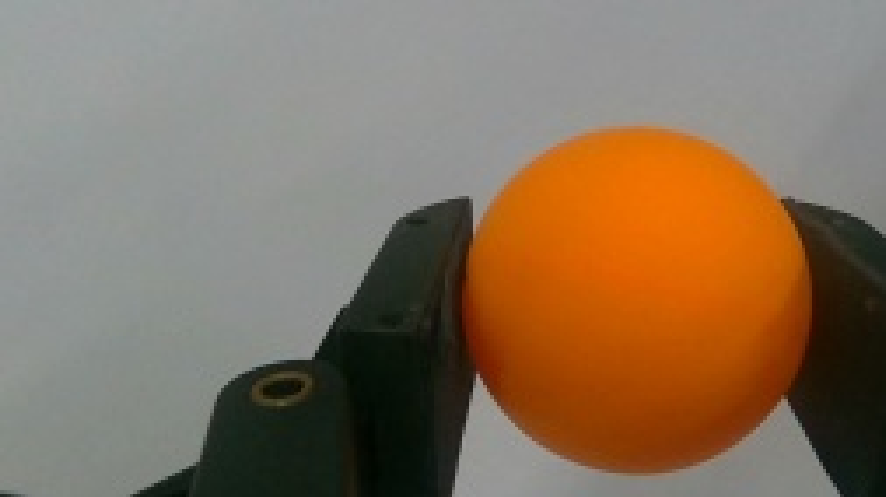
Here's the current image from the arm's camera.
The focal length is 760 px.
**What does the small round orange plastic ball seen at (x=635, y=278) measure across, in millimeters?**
41 millimeters

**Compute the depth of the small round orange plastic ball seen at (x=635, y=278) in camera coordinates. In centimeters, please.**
8 centimeters

